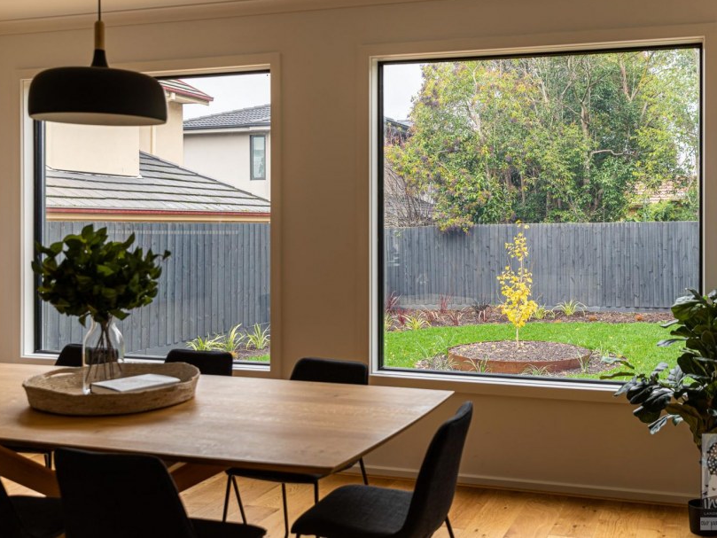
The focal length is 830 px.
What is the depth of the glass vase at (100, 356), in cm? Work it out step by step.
Edges: (91, 320), (91, 392)
Physical size ≈ 25.3 cm
Size in the image = 392 − 320 = 72 px
Depth = focal length × physical size ÷ size in the image = 830 × 25.3 ÷ 72 = 291.7 cm
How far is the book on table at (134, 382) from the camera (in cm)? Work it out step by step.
Edges: (90, 391), (178, 378)
Physical size ≈ 31.1 cm
Size in the image = √((178 − 90)² + (391 − 378)²) = 89 px
Depth = focal length × physical size ÷ size in the image = 830 × 31.1 ÷ 89 = 290.0 cm
